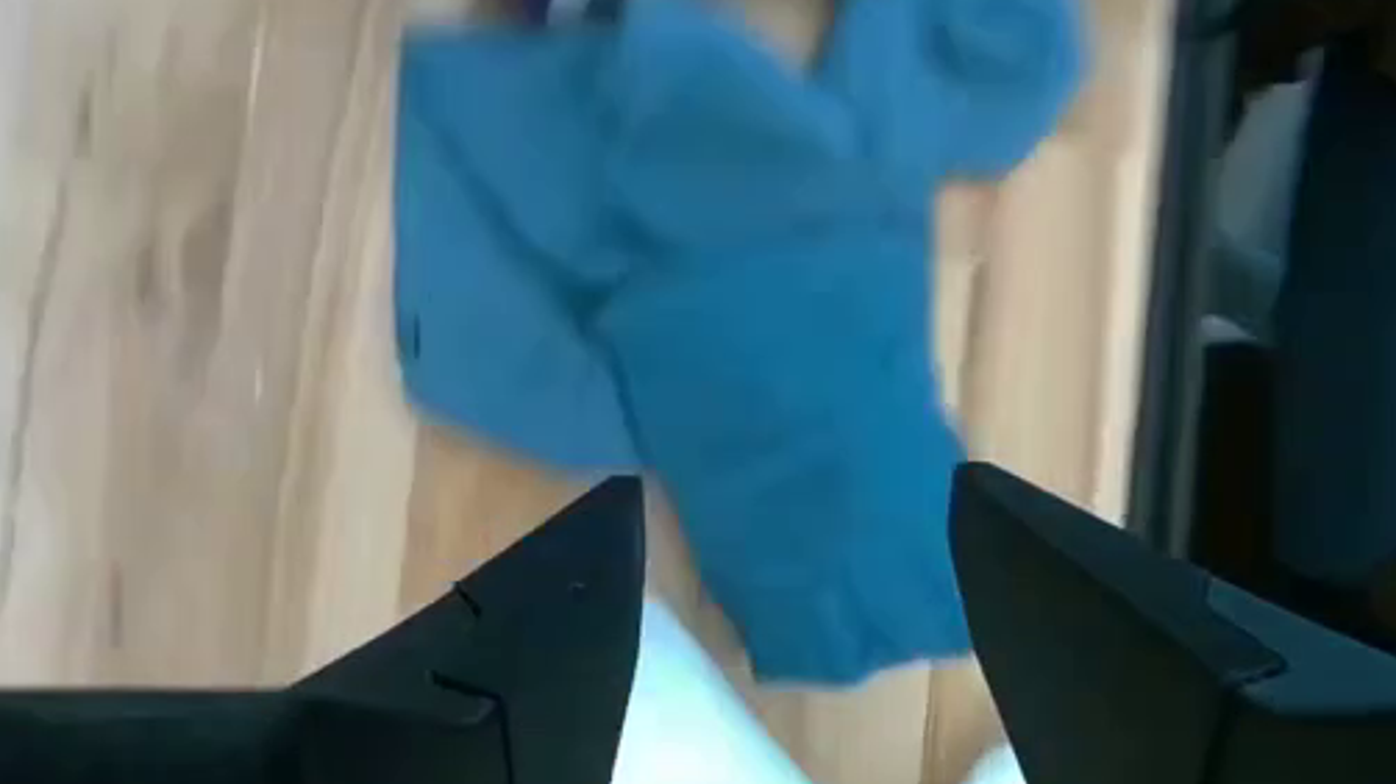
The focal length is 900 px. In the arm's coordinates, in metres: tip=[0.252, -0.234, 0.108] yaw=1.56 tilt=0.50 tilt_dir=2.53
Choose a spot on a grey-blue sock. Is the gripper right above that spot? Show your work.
Grey-blue sock: at (757, 407)
Going straight down, the gripper lands at: (633, 467)
Offset right in the image: about 0.023 m
Offset up in the image: about 0.013 m
Image right, in the arm's axes = (cos(yaw), sin(yaw)) = (cos(1.56), sin(1.56)) = (0.011, 1.000)
Image up, in the arm's axes = (-sin(yaw), cos(yaw)) = (-1.000, 0.011)
Move = offset right * image right + offset up * image up = 0.023 * (0.011, 1.000) + 0.013 * (-1.000, 0.011) = (-0.013, 0.023) m
Goal = tip + move = (0.252, -0.234) + (-0.013, 0.023) = (0.239, -0.211) m
Length of the move = sqrt((-0.013)^2 + 0.023^2) = 0.026 m
Lined up (within 0.02 m)? 0.026 >= 0.02, so no
